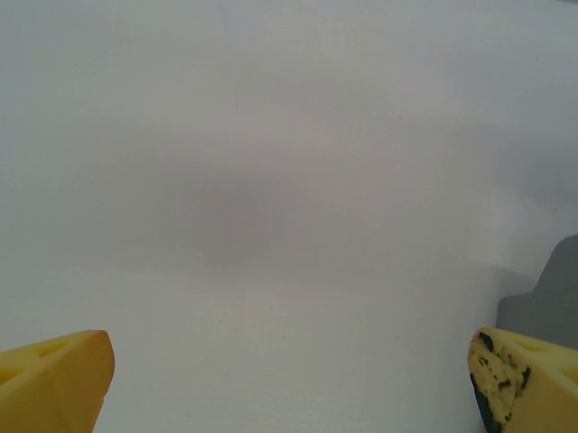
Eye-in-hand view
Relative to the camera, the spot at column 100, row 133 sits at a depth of 27 centimetres.
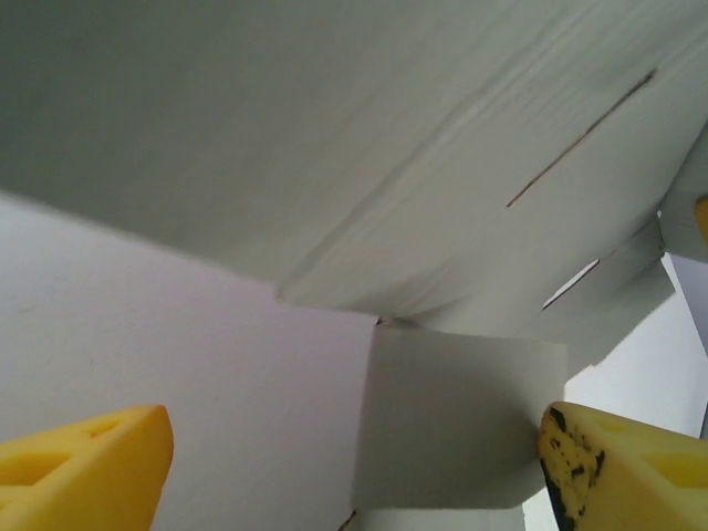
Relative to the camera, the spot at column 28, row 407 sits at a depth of 10 centimetres.
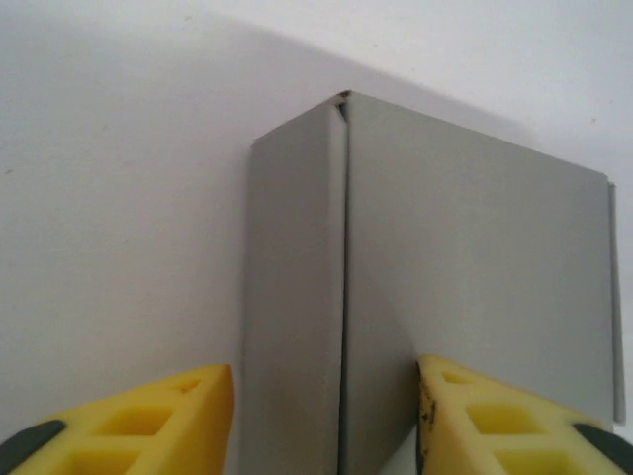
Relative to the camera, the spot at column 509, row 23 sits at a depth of 20 centimetres.
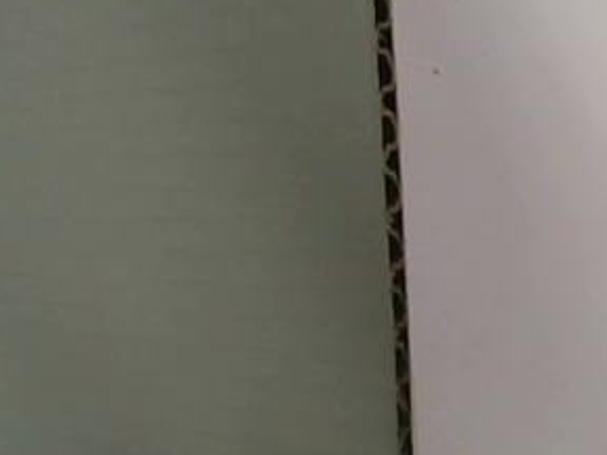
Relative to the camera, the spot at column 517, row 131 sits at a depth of 25 centimetres.
